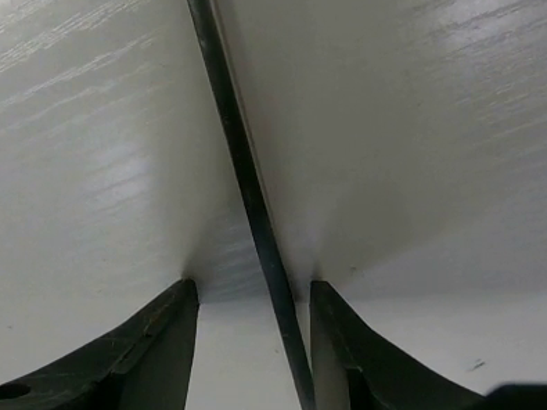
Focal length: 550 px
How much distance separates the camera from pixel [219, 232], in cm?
Roughly 13.5 cm

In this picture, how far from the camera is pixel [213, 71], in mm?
Roughly 108 mm

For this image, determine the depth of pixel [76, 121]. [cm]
Roughly 11.5 cm

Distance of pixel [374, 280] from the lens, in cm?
Roughly 14.6 cm

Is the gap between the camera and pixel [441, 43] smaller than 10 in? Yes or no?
Yes

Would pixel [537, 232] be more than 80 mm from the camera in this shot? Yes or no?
Yes

